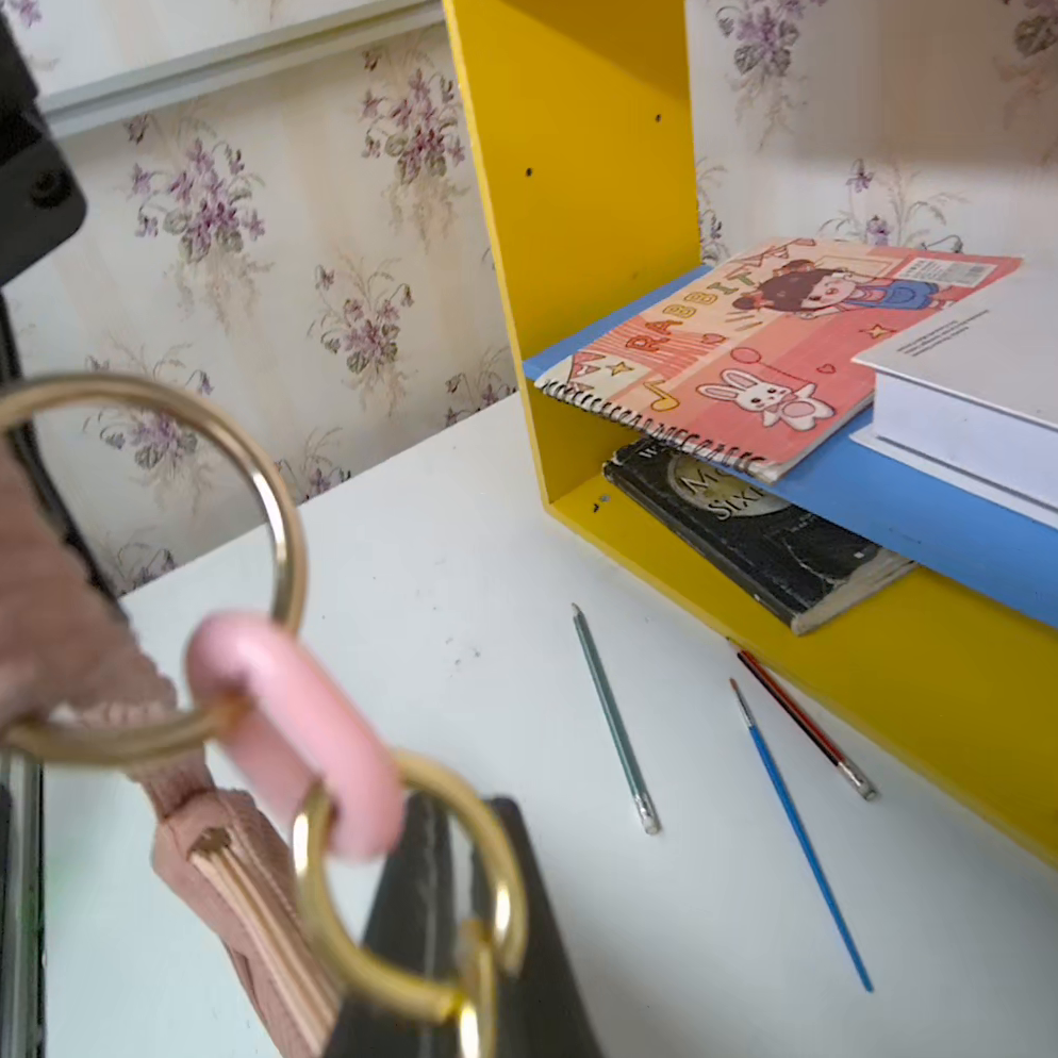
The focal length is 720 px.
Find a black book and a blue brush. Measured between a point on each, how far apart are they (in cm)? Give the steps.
Black book: at (806, 567), depth ≈ 47.1 cm
Blue brush: at (734, 682), depth ≈ 44.8 cm
Gap across the image ≈ 8.4 cm
Depth gap = 47.1 − 44.8 = 2.3 cm
Distance = √(gap across the image² + depth gap²) = √(8.4² + 2.3²) = 8.7 cm
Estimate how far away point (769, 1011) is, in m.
0.311
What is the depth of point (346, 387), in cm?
79.5
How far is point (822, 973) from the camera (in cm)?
31.8
